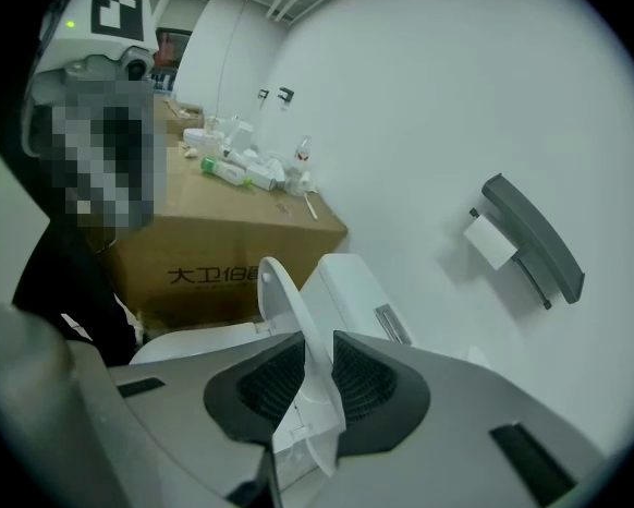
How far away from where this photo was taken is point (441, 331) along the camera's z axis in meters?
0.351

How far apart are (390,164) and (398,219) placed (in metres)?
0.187

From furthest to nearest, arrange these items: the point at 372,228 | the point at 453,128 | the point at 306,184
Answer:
the point at 306,184 > the point at 372,228 > the point at 453,128

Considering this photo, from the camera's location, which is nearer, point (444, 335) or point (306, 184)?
point (444, 335)

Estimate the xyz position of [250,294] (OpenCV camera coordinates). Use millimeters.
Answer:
(-289, 176, 670)

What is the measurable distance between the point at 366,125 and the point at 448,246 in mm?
522

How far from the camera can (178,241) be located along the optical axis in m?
0.349

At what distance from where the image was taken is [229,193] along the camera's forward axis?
456 millimetres

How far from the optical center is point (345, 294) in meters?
0.275

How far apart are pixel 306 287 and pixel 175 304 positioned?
53.8 centimetres

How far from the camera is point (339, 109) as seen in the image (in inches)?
24.63

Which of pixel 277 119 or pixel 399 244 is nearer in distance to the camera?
pixel 399 244

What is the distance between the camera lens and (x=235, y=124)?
1.322m

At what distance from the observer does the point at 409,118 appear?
1.269ft

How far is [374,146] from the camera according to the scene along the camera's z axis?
506 mm

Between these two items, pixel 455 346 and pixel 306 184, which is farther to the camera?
pixel 306 184

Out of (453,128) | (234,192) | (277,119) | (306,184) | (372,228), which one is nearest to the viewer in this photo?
(453,128)

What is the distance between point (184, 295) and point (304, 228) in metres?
0.494

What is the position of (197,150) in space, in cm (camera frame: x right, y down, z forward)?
(-51.1, -43.9, 54.5)

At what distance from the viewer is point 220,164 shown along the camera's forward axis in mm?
463

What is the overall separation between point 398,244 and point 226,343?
55.2 centimetres

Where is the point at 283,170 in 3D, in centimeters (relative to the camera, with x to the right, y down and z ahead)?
(-13.7, -34.2, 62.6)

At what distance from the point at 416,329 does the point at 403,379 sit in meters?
0.475
